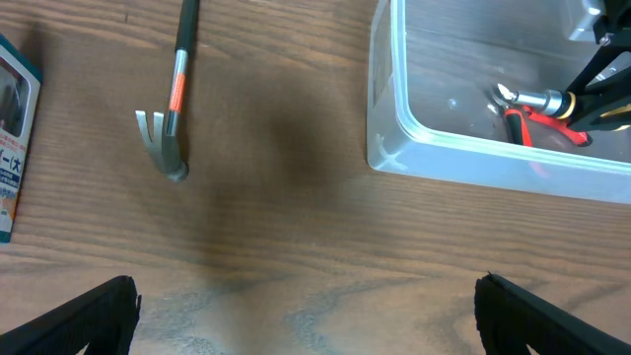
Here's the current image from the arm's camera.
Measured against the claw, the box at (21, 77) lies left.
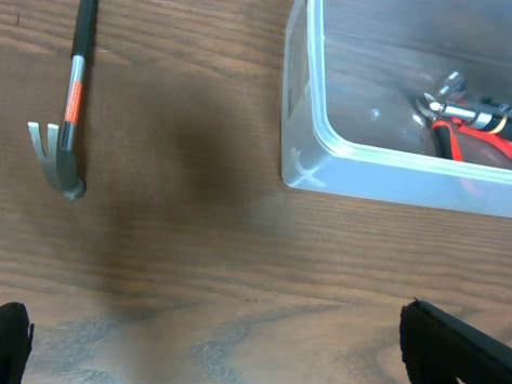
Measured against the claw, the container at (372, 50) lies right.
